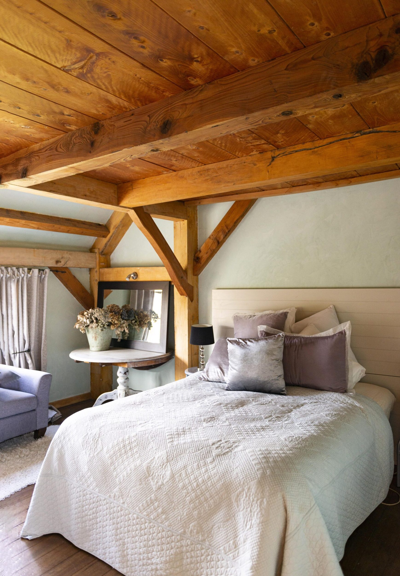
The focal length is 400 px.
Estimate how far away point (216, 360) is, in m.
3.217
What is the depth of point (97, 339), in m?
4.375
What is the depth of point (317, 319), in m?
3.260
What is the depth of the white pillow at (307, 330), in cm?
318.2
